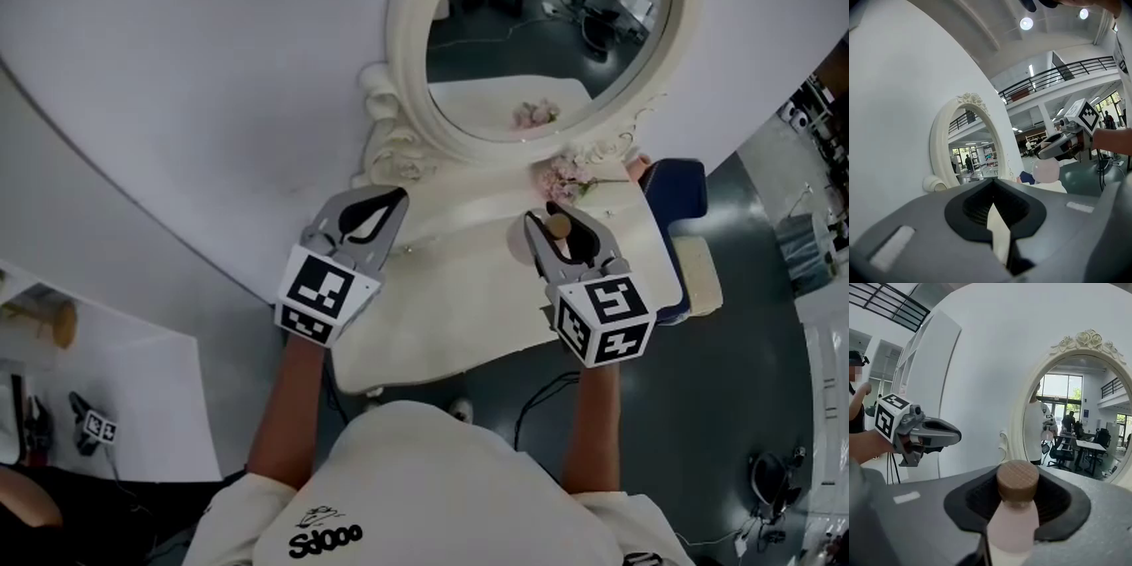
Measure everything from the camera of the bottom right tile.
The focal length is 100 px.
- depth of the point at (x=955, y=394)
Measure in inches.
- Approx. 25.0 inches
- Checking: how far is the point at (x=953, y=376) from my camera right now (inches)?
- Approx. 25.7 inches
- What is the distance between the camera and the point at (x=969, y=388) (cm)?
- Approx. 56.2 centimeters
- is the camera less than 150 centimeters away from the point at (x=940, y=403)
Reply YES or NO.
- YES
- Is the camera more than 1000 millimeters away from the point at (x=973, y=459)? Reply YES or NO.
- NO
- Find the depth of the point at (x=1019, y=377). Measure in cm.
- Approx. 39.1 centimeters
